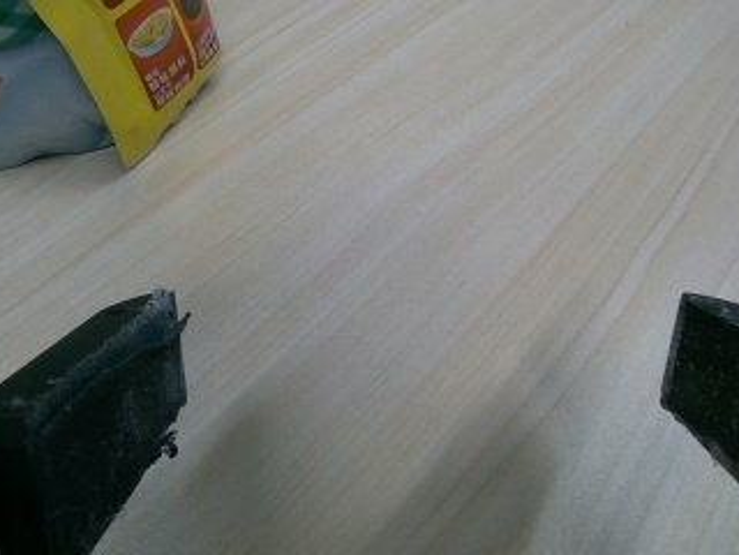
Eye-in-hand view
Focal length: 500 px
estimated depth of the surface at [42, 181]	0.139 m
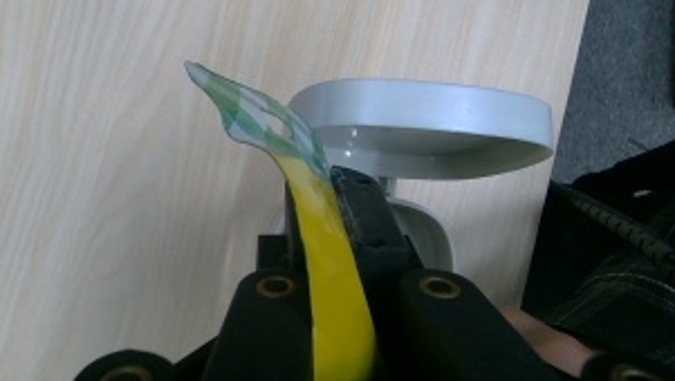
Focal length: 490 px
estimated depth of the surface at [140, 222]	0.274 m
